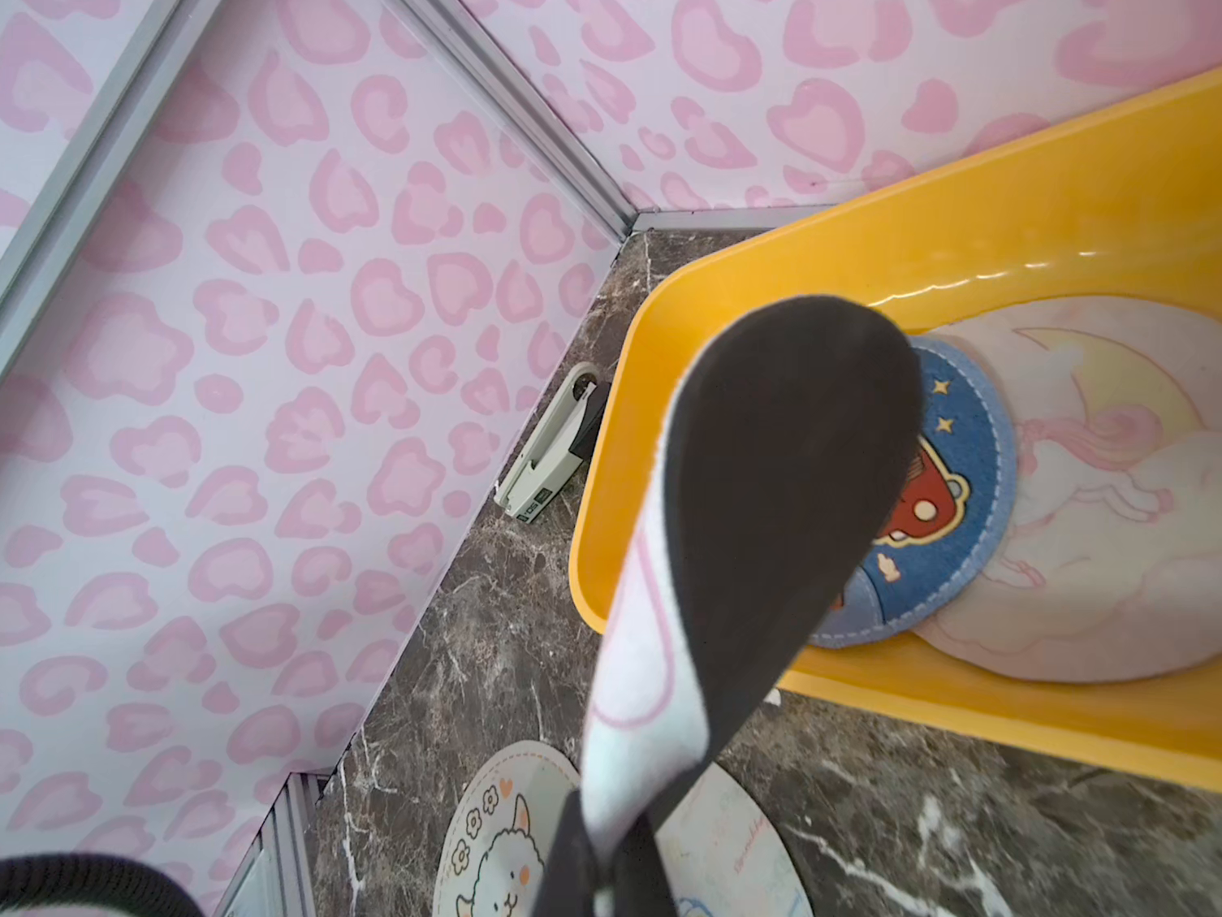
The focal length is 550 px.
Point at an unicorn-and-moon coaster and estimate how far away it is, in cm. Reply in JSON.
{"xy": [1179, 455], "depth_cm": 22.3}
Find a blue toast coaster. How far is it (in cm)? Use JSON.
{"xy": [940, 536], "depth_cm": 26.5}
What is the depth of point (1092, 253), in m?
0.274
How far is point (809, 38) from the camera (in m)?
0.331
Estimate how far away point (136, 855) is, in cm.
57.2
